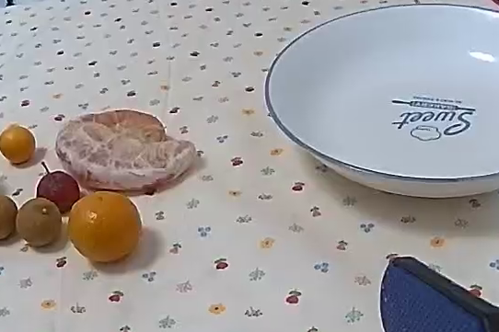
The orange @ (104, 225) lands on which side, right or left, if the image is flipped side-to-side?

right

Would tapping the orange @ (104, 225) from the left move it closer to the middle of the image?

yes

